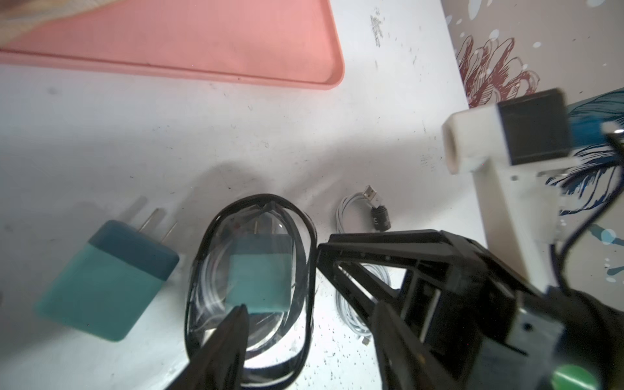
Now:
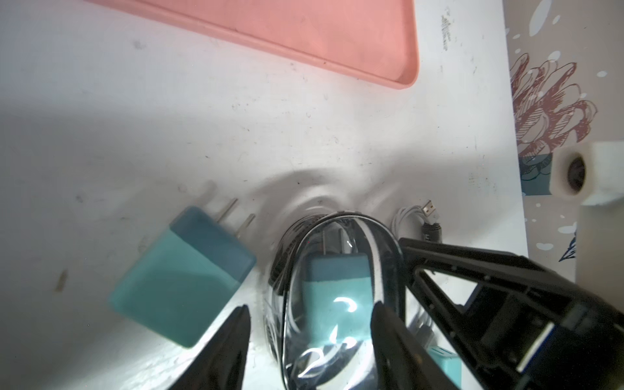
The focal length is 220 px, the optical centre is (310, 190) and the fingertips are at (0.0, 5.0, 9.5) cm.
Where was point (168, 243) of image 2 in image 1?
[86, 254]
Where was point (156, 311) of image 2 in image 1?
[79, 312]
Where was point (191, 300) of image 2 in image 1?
[114, 300]
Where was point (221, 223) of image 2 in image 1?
[144, 231]
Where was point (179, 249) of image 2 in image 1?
[97, 258]
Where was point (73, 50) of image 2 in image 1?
out of view
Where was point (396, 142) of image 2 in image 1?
[333, 138]
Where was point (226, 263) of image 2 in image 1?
[148, 265]
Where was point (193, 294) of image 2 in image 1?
[116, 295]
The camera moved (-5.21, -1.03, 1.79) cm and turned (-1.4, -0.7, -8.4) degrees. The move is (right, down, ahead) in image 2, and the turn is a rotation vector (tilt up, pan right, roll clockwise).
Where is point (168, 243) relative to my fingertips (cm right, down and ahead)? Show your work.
In image 1: (86, 254)
Lens distortion: small
Corrected for the turn = (86, 254) rotated by (1.4, 0.7, 8.4) degrees = (86, 215)
Parallax in x = 86 - 168 = -82 px
Pixels from centre = 86 - 310 = -224 px
Depth = (focal length · move right - pixels from centre · move ahead) / parallax = (220 · (-5.21) - (-224) · 1.79) / (-82) = (-1146.2 - (-400.96)) / (-82) = -745.24 / (-82) = 9.1 cm
Right of the camera ≈ -5.9 cm
Down from the camera ≈ 2.0 cm
From the fingertips = (right, down, depth) - fingertips = (-5.9, 2.0, 9.1) - (0.0, 5.0, 9.5) = (-5.9, -3.0, -0.4) cm
Between the fingers? no
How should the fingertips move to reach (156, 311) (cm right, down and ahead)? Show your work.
In image 1: (79, 312)
Lens distortion: small
Corrected for the turn = (79, 312) rotated by (1.4, 0.7, 8.4) degrees = (73, 270)
Parallax in x = 73 - 156 = -83 px
Pixels from centre = 73 - 310 = -237 px
Depth = (focal length · move right - pixels from centre · move ahead) / parallax = (220 · (-5.21) - (-237) · 1.79) / (-83) = (-1146.2 - (-424.23)) / (-83) = -721.97 / (-83) = 8.7 cm
Right of the camera ≈ -6.2 cm
Down from the camera ≈ 4.5 cm
From the fingertips = (right, down, depth) - fingertips = (-6.2, 4.5, 8.7) - (0.0, 5.0, 9.5) = (-6.2, -0.5, -0.8) cm
Between the fingers? no
